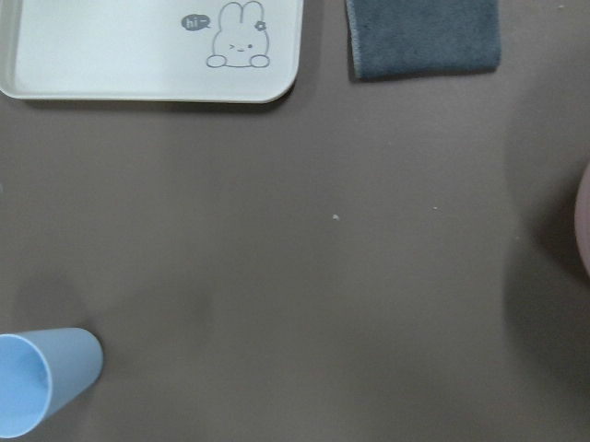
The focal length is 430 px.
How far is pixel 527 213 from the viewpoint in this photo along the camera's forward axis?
34.9 centimetres

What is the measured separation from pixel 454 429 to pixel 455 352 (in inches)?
2.46

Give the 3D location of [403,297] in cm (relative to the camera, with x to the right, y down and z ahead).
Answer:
(9.0, 6.6, 36.0)

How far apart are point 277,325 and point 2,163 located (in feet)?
1.048

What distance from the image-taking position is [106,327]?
0.398 m

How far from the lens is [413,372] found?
35.5cm

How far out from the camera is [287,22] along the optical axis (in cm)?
38.8

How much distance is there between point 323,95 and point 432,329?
223 millimetres

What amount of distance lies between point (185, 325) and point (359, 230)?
178 millimetres

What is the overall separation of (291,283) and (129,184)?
18.0 centimetres

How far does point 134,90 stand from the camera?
40.5 centimetres

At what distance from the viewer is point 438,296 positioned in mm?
356

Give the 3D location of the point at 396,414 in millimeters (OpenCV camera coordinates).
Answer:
(84, 163, 354)

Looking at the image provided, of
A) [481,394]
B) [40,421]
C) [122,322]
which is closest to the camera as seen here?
[40,421]

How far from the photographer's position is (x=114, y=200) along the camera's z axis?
40.5cm

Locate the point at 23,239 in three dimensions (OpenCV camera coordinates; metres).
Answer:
(-0.267, 0.020, 0.416)

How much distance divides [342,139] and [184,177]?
14.9 centimetres

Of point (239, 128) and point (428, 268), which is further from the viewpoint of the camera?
point (239, 128)

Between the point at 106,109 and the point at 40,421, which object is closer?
the point at 40,421

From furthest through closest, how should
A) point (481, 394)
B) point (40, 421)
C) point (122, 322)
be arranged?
point (122, 322) → point (481, 394) → point (40, 421)

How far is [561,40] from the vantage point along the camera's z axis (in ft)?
1.158

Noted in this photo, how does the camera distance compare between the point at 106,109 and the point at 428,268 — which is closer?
the point at 428,268

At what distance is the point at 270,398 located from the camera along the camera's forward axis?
371mm
